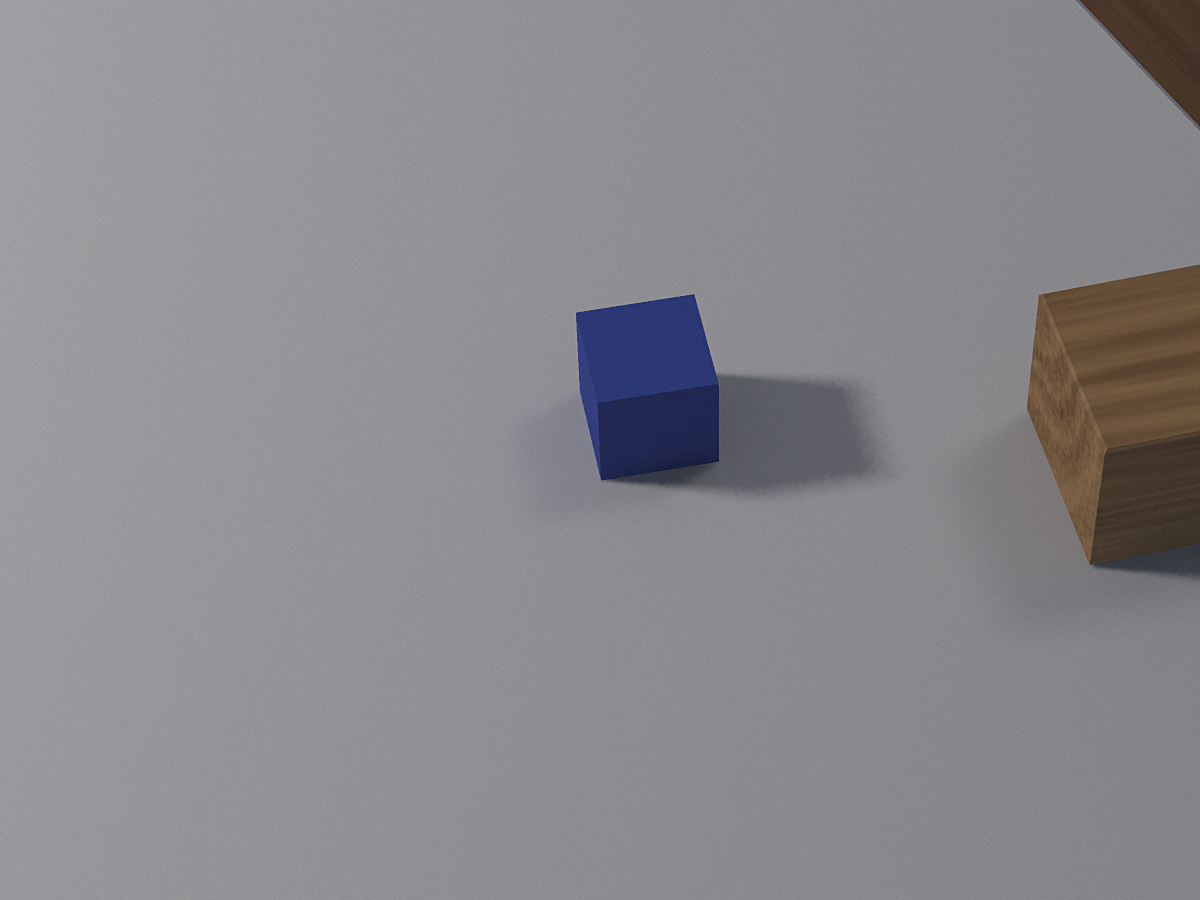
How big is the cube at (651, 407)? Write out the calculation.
Real size ≈ 2.9 cm
Endpoints: (635, 303), (662, 470)
Size in the image = √((662 - 635)² + (470 - 303)²) = 169 px
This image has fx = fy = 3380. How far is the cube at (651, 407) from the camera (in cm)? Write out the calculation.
Distance from the camera = focal length · real size / size in the image = 3380 · 2.9 / 169 = 58.0 cm
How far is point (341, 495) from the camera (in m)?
0.571
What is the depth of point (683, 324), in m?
0.566
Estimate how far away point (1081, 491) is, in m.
0.552
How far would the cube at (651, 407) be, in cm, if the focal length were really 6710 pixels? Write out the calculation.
Distance from the camera = focal length · real size / size in the image = 6710 · 2.9 / 169 = 115.1 cm
